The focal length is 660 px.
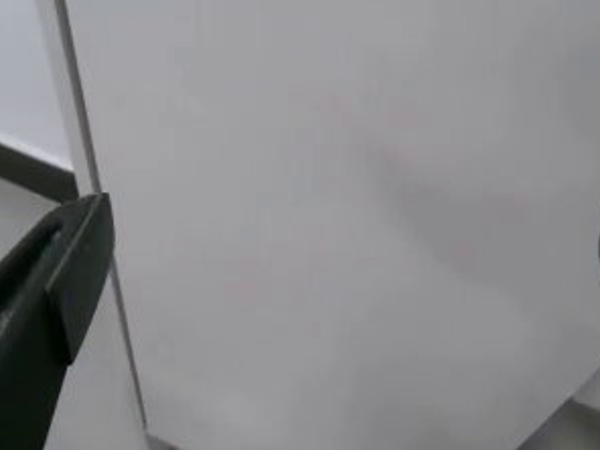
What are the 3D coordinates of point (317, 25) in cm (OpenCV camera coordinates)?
(0.7, -7.2, 24.3)

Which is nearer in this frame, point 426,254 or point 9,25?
point 426,254

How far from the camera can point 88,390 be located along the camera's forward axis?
2.614ft

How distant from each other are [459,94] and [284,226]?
0.120 metres

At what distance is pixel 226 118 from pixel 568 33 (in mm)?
145

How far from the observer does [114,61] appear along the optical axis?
11.56 inches

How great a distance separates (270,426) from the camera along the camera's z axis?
50.8 centimetres

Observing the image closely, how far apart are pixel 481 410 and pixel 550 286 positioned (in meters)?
0.120

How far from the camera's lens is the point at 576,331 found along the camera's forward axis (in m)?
0.299

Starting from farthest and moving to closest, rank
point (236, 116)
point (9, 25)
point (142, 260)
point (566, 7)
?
1. point (9, 25)
2. point (142, 260)
3. point (236, 116)
4. point (566, 7)

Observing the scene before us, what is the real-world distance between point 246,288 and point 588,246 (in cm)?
19.2

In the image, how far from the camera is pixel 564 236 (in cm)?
26.4

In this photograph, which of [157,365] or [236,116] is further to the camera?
[157,365]

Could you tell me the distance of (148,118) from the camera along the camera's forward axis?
0.312 metres

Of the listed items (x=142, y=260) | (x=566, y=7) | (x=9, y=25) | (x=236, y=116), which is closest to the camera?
(x=566, y=7)

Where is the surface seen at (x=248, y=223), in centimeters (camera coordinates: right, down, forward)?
(-2.6, 0.0, 33.8)

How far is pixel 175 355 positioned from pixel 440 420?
197 millimetres

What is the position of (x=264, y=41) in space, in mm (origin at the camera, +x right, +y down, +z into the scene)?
(-13, -70, 257)

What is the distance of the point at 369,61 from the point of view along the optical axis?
0.245 m

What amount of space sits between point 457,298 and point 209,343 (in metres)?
0.197

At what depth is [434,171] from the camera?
0.268 m

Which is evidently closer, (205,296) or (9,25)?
(205,296)

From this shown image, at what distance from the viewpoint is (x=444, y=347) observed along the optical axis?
34.7 cm
